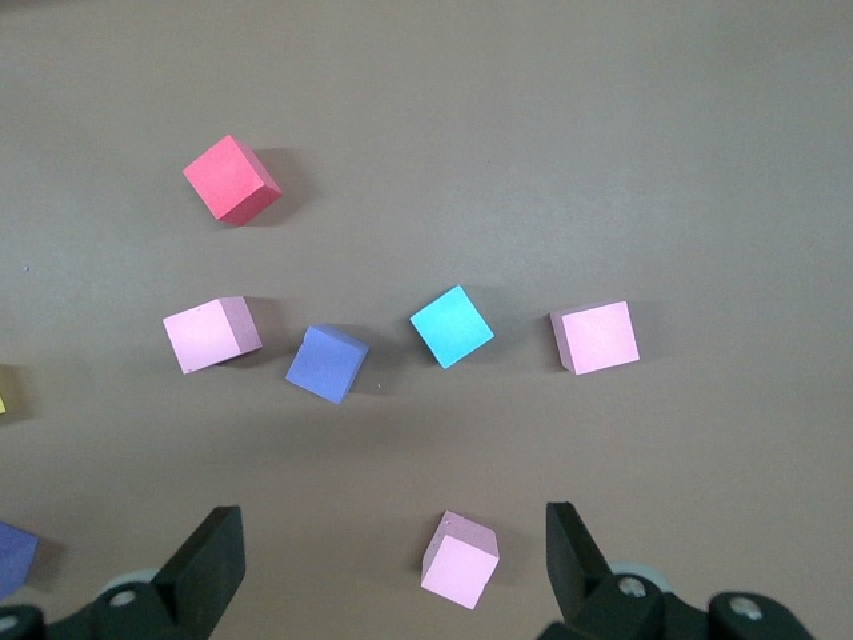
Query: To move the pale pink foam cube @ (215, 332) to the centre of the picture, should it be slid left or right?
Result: right
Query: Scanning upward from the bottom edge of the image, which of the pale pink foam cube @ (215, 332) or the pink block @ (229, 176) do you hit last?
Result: the pink block
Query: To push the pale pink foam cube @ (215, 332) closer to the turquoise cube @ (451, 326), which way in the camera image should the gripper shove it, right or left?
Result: right
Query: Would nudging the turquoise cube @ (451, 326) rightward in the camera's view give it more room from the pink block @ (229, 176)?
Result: yes
